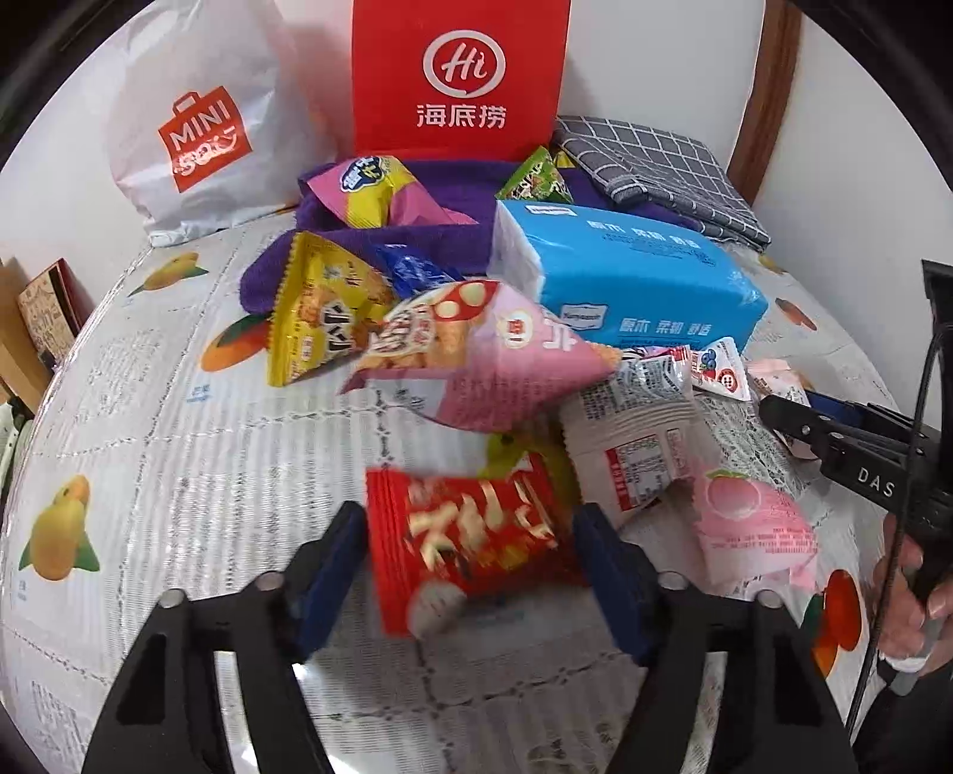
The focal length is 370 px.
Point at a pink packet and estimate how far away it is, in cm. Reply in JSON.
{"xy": [471, 356], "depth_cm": 11.9}
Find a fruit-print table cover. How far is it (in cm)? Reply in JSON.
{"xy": [167, 468], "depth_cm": 12.2}
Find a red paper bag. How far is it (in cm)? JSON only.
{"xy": [448, 108], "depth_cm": 28.2}
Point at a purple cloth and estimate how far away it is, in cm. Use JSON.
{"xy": [464, 186], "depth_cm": 33.2}
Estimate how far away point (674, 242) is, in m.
0.165
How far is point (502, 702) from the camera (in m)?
0.084
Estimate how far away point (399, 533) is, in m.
0.098
